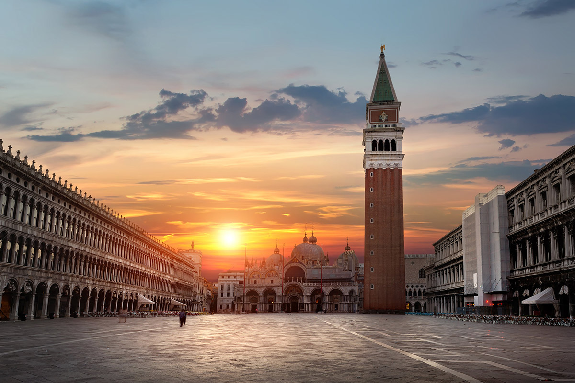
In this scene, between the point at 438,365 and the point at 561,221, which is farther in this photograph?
the point at 561,221

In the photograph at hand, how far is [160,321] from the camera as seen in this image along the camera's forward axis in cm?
4856

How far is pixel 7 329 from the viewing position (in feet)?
95.2

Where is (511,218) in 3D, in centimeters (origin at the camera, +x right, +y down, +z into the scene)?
(2246, 267, 5184)

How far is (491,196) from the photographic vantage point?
5450cm

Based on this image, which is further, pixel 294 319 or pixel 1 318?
pixel 294 319

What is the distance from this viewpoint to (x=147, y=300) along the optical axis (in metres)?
63.2

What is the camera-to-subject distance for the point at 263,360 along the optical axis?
561 inches

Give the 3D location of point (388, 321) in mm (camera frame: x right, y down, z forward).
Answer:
(9258, 11928, 47125)

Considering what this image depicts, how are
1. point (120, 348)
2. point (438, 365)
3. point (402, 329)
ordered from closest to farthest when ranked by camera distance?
point (438, 365)
point (120, 348)
point (402, 329)

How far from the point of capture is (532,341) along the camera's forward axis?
21578 mm

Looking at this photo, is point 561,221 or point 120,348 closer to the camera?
point 120,348

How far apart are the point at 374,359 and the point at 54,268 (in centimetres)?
4068

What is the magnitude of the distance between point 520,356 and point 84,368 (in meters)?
12.5

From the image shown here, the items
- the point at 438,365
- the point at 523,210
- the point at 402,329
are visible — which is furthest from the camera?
the point at 523,210

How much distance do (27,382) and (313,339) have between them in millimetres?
14826

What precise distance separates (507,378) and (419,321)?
39.4 metres

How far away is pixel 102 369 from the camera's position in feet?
40.8

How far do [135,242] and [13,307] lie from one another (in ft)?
115

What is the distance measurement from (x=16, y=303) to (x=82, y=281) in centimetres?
1377

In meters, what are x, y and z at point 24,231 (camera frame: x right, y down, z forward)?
(-21.07, 3.24, 41.28)

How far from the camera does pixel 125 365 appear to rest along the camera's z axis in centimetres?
1318

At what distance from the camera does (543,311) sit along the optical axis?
43188mm
